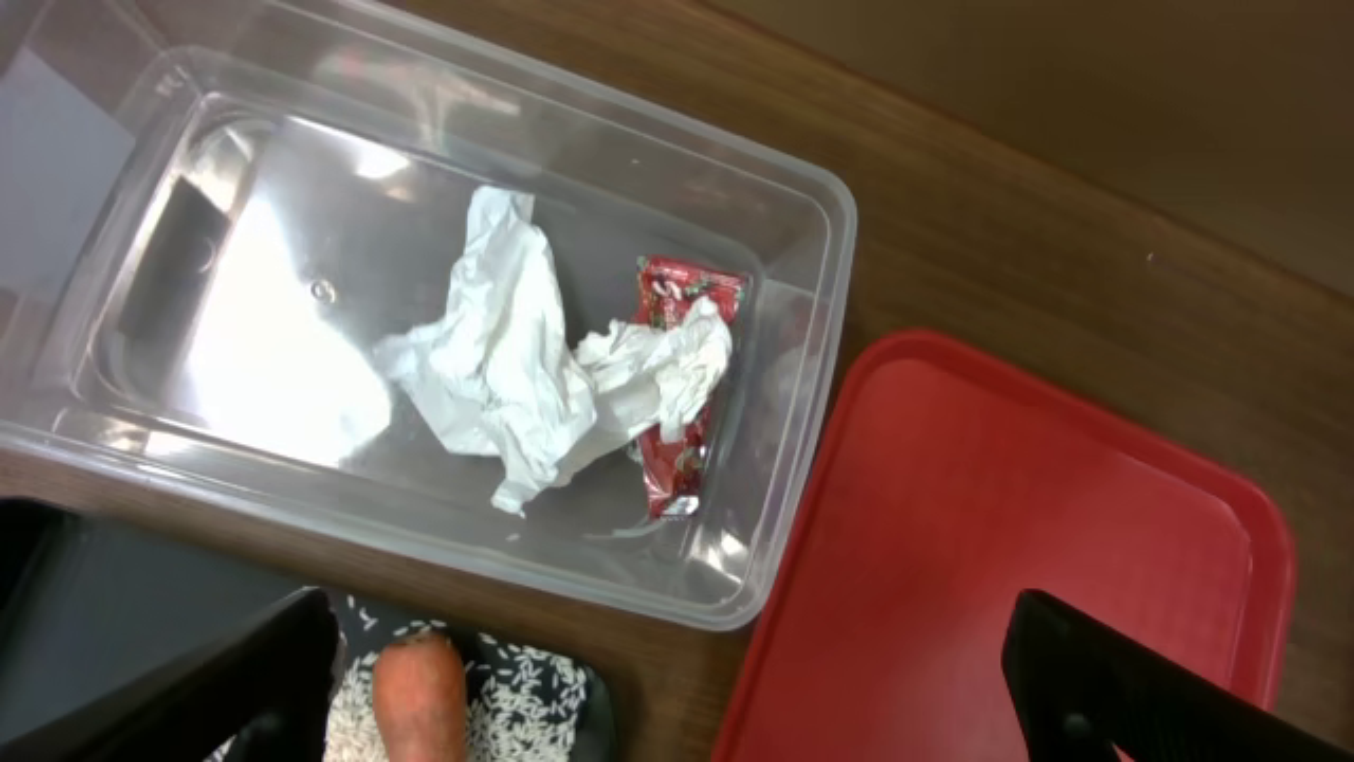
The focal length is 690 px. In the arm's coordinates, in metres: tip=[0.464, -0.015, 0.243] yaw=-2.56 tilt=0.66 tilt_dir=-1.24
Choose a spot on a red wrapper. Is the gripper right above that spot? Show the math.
Red wrapper: pixel (673, 282)
Where the gripper would land: (578, 540)
Error right in the image ≈ 0.041 m
Error up in the image ≈ 0.128 m
Image right, in the arm's axes = (cos(yaw), sin(yaw)) = (cos(-2.56), sin(-2.56)) = (-0.836, -0.549)
Image up, in the arm's axes = (-sin(yaw), cos(yaw)) = (0.549, -0.836)
Move = error right × image right + error up × image up = 0.041 × (-0.836, -0.549) + 0.128 × (0.549, -0.836) = (0.036, -0.130) m
Target = tip + move = (0.464, -0.015) + (0.036, -0.130) = (0.500, -0.145) m
Distance to move = √(0.036² + (-0.130)²) = 0.135 m
Lined up (within 0.02 m)? 0.135 ≥ 0.02, so no
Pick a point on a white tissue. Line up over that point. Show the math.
White tissue: pixel (529, 403)
Where the gripper would land: (578, 540)
Error right in the image ≈ -0.026 m
Error up in the image ≈ 0.060 m
Image right, in the arm's axes = (cos(yaw), sin(yaw)) = (cos(-2.56), sin(-2.56)) = (-0.836, -0.549)
Image up, in the arm's axes = (-sin(yaw), cos(yaw)) = (0.549, -0.836)
Move = error right × image right + error up × image up = -0.026 × (-0.836, -0.549) + 0.060 × (0.549, -0.836) = (0.055, -0.036) m
Target = tip + move = (0.464, -0.015) + (0.055, -0.036) = (0.519, -0.051) m
Distance to move = √(0.055² + (-0.036)²) = 0.066 m
Lined up before the move (within 0.02 m)? 0.066 ≥ 0.02, so no
